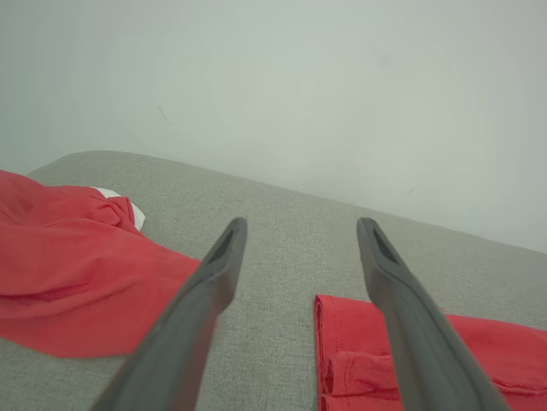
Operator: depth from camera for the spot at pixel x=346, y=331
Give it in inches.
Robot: 9.2 inches
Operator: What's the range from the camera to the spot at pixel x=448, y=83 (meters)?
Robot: 0.514 meters
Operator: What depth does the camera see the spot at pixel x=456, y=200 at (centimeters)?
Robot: 63.9 centimeters
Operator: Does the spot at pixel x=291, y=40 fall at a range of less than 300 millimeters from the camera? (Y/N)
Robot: N
